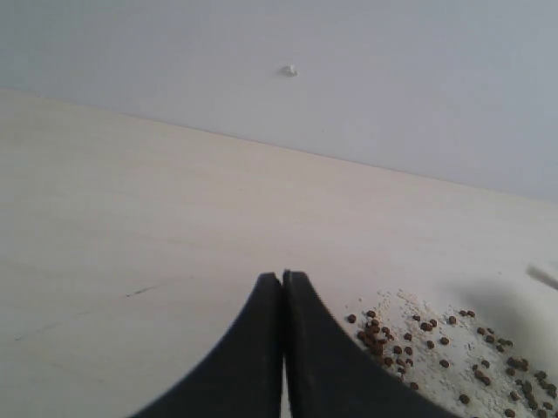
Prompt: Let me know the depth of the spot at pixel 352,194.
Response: 64.0 cm

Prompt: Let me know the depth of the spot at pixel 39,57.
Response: 58.9 cm

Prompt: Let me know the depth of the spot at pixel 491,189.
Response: 79.7 cm

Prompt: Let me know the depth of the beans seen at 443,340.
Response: 42.0 cm

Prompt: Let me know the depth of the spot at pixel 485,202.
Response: 75.6 cm

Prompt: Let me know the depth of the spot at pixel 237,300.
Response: 39.1 cm

